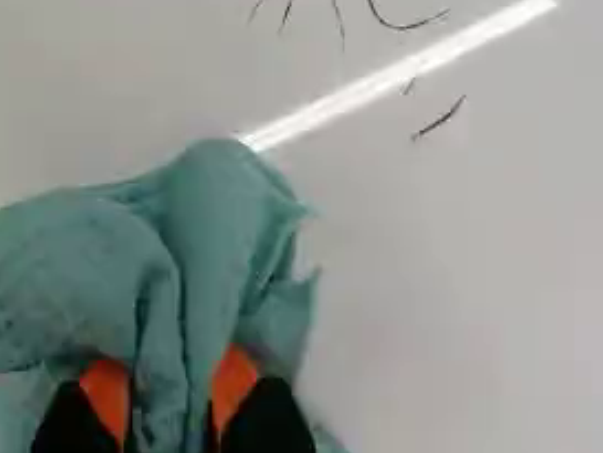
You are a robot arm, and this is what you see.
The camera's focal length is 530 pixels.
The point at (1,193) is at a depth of 9.1 in.
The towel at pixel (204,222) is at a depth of 5.3 in.
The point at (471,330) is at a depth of 10.2 in.
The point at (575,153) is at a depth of 12.0 in.
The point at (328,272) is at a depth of 10.0 in.
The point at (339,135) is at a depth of 11.0 in.
